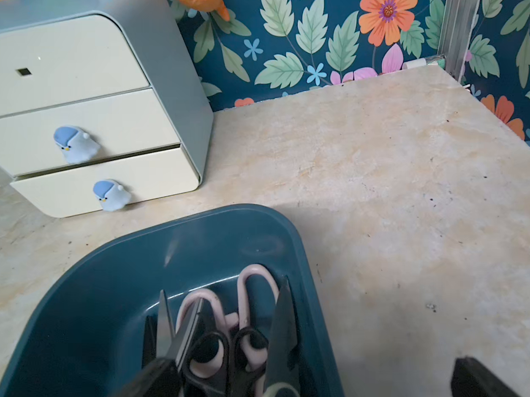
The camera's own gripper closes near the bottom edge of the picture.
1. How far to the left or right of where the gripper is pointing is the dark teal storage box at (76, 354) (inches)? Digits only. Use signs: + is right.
-5.8
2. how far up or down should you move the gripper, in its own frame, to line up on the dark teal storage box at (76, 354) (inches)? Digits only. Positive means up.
-2.6
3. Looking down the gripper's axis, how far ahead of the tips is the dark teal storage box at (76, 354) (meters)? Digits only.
0.059
